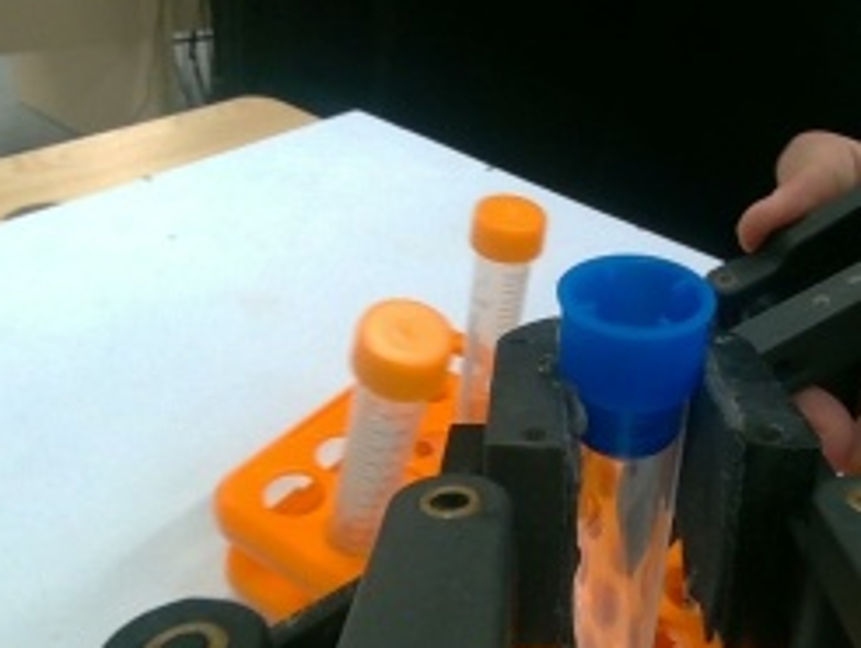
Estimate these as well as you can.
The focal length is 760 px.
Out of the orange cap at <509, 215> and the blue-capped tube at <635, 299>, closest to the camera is the blue-capped tube.
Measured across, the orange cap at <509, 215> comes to 2 centimeters.
